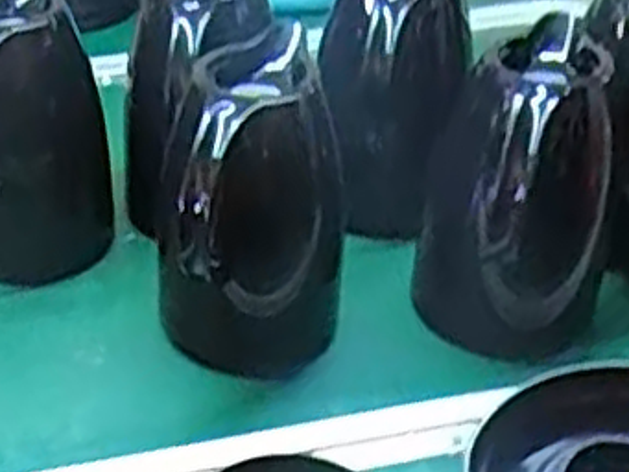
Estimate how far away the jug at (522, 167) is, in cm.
74.9
